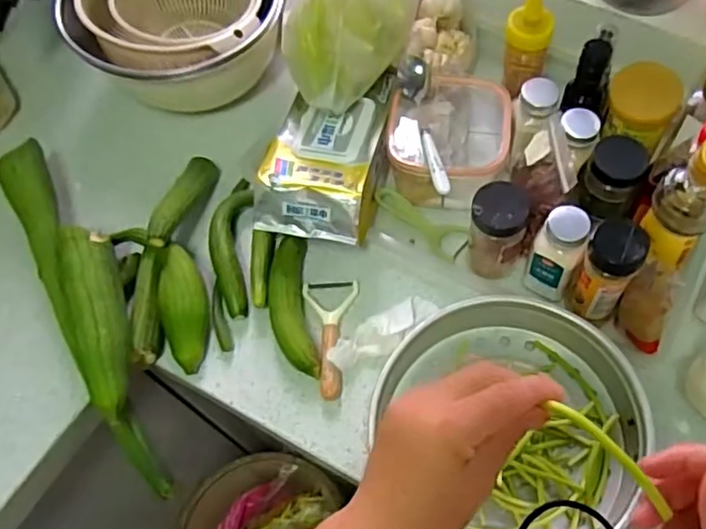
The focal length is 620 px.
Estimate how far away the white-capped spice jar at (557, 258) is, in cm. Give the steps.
Endpoints: (579, 207), (535, 294)
Actual size ≈ 10.3 cm
Size in pixels = sqrt((579 - 535)^2 + (294 - 207)^2) = 97 px
Distance = focal length * actual size / size in pixels = 620 * 10.3 / 97 = 65.8 cm
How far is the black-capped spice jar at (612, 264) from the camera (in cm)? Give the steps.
Endpoints: (633, 222), (580, 317)
Actual size ≈ 11.0 cm
Size in pixels = sqrt((633 - 580)^2 + (317 - 222)^2) = 109 px
Distance = focal length * actual size / size in pixels = 620 * 11.0 / 109 = 62.6 cm
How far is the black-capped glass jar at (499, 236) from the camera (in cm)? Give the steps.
Endpoints: (502, 180), (495, 278)
Actual size ≈ 10.8 cm
Size in pixels = sqrt((502 - 495)^2 + (278 - 180)^2) = 98 px
Distance = focal length * actual size / size in pixels = 620 * 10.8 / 98 = 68.3 cm
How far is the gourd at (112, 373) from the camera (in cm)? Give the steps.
Endpoints: (79, 226), (139, 474)
Actual size ≈ 25.7 cm
Size in pixels = sqrt((139 - 79)^2 + (474 - 226)^2) = 255 px
Distance = focal length * actual size / size in pixels = 620 * 25.7 / 255 = 62.5 cm
